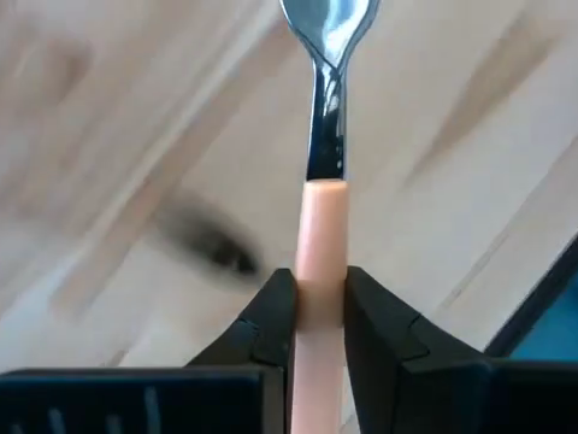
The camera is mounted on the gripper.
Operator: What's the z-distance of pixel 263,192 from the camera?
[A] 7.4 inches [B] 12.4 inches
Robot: A
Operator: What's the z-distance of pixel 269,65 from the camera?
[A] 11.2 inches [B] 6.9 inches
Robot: B
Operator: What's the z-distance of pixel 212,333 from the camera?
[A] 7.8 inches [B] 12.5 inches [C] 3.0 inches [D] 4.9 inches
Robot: A
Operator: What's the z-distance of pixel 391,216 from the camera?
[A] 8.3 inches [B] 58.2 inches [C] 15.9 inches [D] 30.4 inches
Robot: A
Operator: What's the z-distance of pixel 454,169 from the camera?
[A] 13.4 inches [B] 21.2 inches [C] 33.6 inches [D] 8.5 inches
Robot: D
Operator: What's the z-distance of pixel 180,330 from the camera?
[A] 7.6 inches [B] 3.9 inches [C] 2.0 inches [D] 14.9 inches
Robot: A
